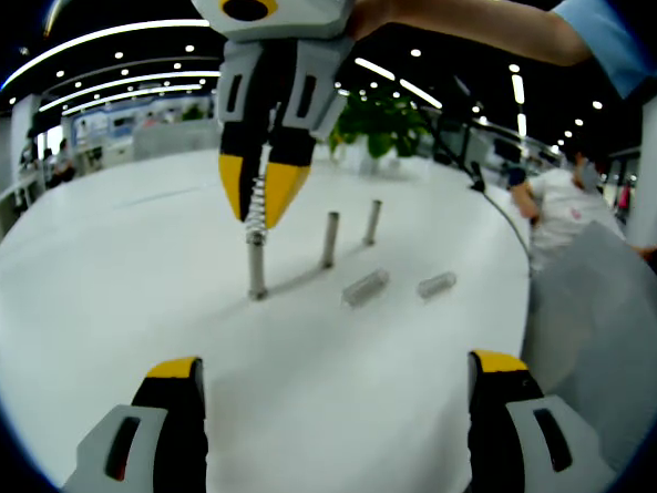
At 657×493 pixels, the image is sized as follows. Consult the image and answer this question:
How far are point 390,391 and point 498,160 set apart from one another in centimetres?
535.9

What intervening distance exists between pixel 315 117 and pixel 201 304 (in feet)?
0.543

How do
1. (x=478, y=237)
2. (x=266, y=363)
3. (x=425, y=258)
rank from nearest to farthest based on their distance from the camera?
(x=266, y=363) → (x=425, y=258) → (x=478, y=237)

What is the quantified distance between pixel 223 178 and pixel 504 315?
298 mm

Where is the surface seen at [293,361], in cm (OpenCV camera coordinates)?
(-2.4, 7.7, 14.4)

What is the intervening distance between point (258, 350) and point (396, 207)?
0.392m

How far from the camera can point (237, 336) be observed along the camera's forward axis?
0.505ft

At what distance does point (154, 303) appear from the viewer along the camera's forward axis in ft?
0.526

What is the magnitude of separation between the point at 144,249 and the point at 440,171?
137.0 cm

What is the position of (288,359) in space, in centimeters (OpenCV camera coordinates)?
(-2.7, 7.6, 14.4)

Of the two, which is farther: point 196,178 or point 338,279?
point 196,178

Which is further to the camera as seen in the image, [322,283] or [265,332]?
[322,283]

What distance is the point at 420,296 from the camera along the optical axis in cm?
22.1

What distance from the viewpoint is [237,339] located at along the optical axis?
0.151 meters

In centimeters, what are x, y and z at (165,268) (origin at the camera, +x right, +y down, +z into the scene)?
(-17.0, 2.2, 20.2)

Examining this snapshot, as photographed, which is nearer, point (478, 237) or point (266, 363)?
point (266, 363)

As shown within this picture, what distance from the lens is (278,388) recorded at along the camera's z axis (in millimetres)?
124

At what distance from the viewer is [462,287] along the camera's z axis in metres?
0.240

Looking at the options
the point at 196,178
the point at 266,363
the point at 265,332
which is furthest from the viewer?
the point at 196,178

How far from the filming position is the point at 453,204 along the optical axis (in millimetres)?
576

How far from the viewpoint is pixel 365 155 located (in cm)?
68.9

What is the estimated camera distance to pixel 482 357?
86 millimetres

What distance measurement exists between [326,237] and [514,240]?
46.5 centimetres
